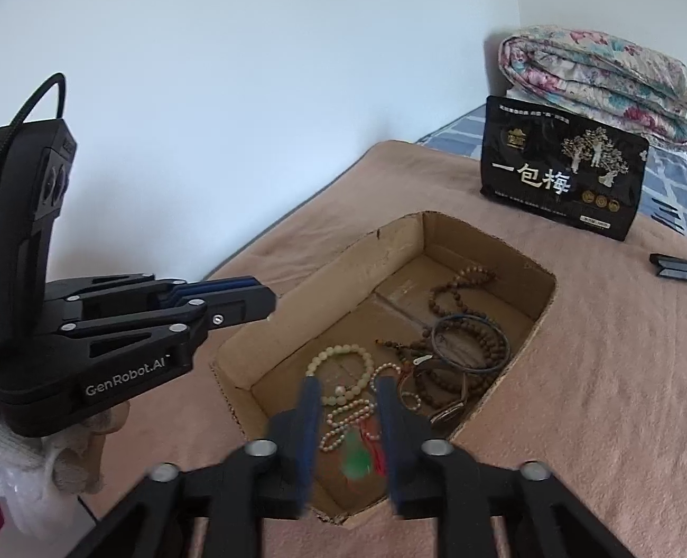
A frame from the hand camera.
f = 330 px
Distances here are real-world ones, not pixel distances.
Q: Measure the point at 250,396 to the point at 147,128, straight line.
A: 31.9 cm
Q: Need depth of the point at 362,208 from the camera.
A: 46.7 cm
Q: Say whether the point at 113,322 is located less than 4 cm from the camera that shot this.
A: no
Q: Find the distance between the point at 227,146 and the camera.
A: 39.1 cm
Q: Compute the norm of the vector from the point at 227,146 to the point at 362,208.
A: 21.1 cm
Q: How far does the point at 113,322 sit from the point at 334,142?
A: 49.8 cm
